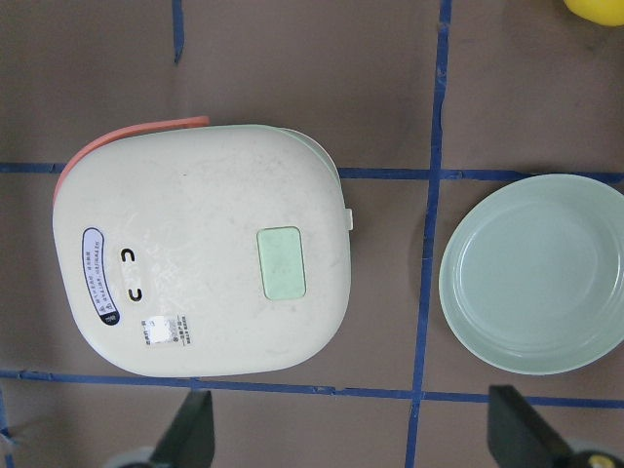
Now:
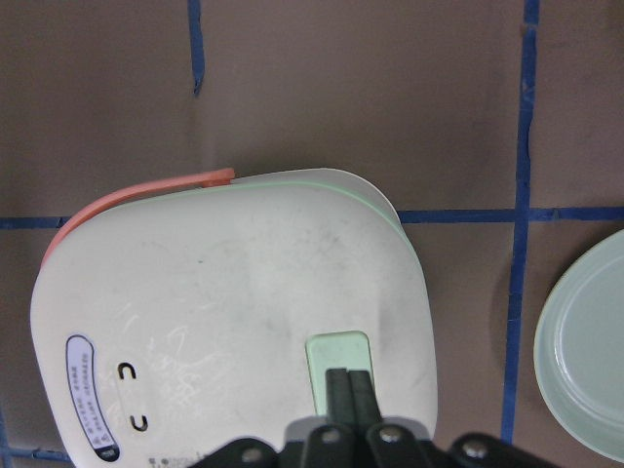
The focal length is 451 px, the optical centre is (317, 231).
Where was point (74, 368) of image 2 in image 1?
[88, 252]
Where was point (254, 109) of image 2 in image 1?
[225, 79]
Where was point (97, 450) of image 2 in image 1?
[102, 316]
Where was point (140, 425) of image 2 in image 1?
[136, 296]
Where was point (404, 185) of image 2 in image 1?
[344, 147]
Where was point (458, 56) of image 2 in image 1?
[389, 45]
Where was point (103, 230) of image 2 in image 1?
[114, 152]
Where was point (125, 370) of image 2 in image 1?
[126, 254]
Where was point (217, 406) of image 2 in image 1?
[193, 280]
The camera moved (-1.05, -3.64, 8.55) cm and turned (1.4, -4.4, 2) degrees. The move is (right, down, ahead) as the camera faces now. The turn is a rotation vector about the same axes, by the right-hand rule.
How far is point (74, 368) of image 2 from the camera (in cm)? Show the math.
In image 1: (88, 252)
Lens distortion: small
With the camera's turn undone = (88, 252) rotated by (-1.4, 4.4, -2) degrees = (131, 269)
Parallax in y = 269 − 368 = -99 px
Pixels from centre = 269 − 231 = 38 px
Depth = (focal length × move down − pixels from centre × move ahead) ÷ parallax = (451 × (-3.64) − 38 × 8.55) ÷ (-99) = (-1641.64 − 324.9) ÷ (-99) = -1966.54 ÷ (-99) = 19.9 cm
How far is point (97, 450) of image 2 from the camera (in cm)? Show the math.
In image 1: (102, 316)
Lens distortion: small
With the camera's turn undone = (102, 316) rotated by (-1.4, 4.4, -2) degrees = (145, 331)
Parallax in y = 331 − 450 = -119 px
Pixels from centre = 331 − 231 = 100 px
Depth = (focal length × move down − pixels from centre × move ahead) ÷ parallax = (451 × (-3.64) − 100 × 8.55) ÷ (-119) = (-1641.64 − 855) ÷ (-119) = -2496.64 ÷ (-119) = 21.0 cm
